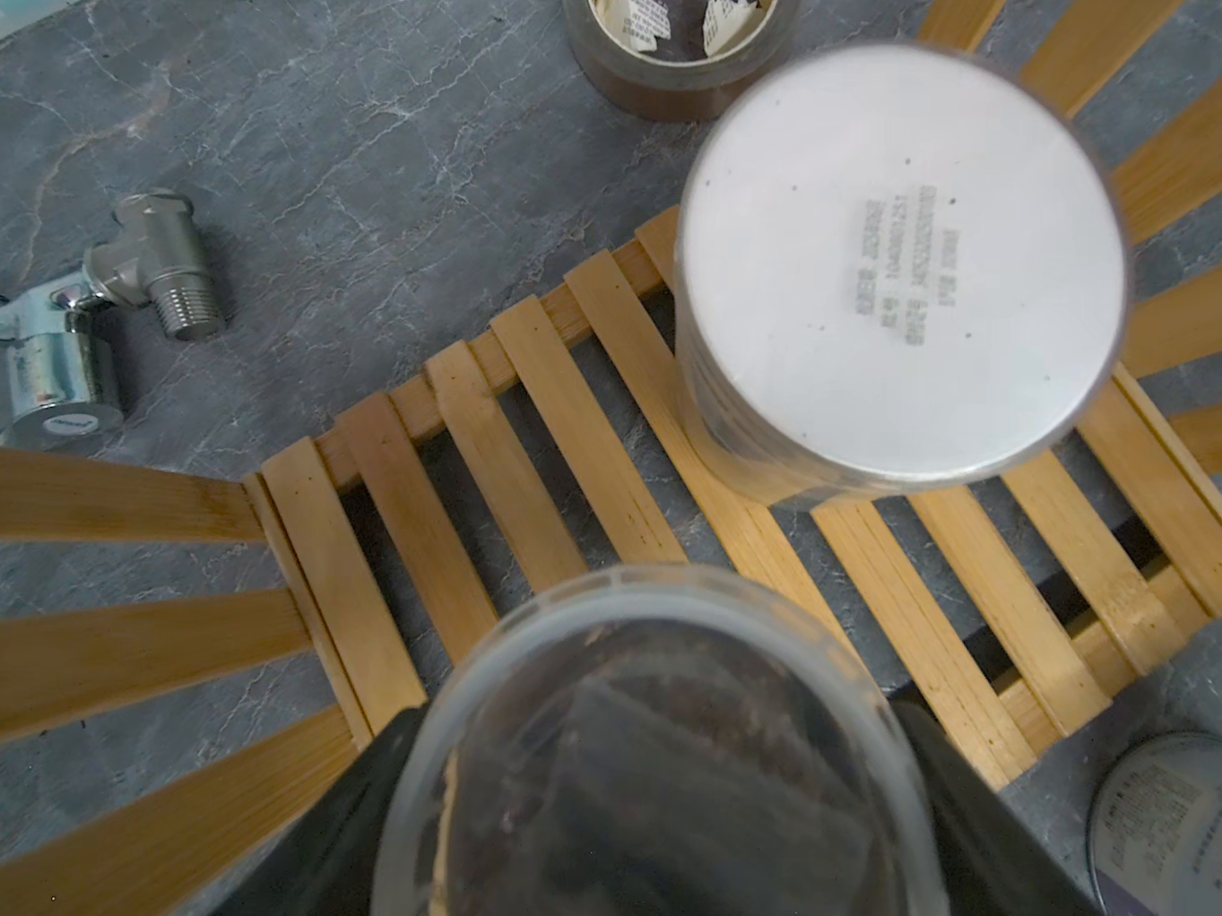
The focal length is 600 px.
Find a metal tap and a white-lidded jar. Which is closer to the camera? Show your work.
Metal tap: pixel (149, 265), depth ≈ 22.3 cm
White-lidded jar: pixel (907, 284), depth ≈ 11.3 cm
Depths: 11.3 < 22.3
Answer: white-lidded jar
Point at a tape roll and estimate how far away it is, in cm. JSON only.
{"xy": [663, 90], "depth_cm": 23.9}
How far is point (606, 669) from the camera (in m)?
0.074
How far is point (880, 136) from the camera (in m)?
0.119
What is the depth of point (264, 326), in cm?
24.1
